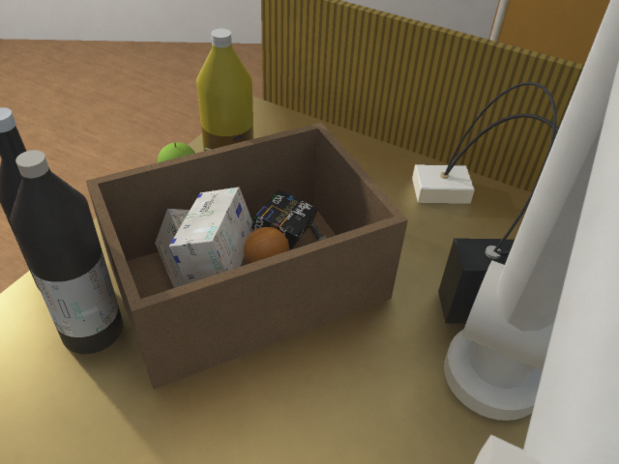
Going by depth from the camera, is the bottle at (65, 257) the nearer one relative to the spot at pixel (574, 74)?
yes
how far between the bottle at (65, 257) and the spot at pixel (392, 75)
0.774 m
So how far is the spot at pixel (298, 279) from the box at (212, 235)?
0.128 m
